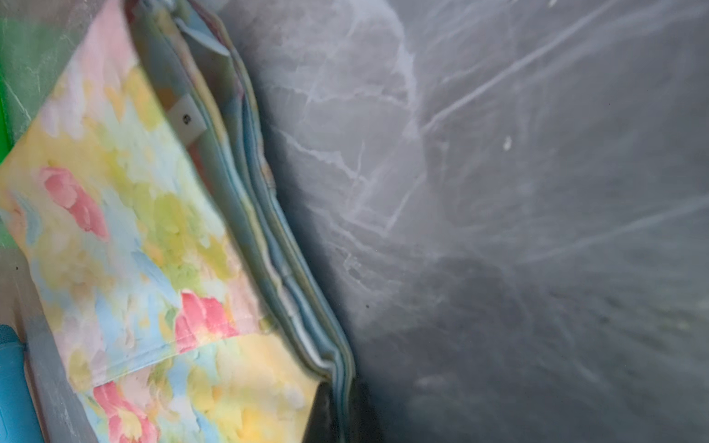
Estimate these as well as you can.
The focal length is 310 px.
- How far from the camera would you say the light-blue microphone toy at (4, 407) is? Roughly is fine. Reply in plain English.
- Its depth is about 319 millimetres.
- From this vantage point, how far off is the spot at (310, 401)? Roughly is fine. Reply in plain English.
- 97 millimetres or so.
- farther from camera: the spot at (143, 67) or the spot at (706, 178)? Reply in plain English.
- It's the spot at (143, 67).
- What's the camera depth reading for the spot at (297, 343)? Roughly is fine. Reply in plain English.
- Close to 99 millimetres.
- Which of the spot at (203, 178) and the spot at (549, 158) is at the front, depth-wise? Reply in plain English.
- It's the spot at (549, 158).
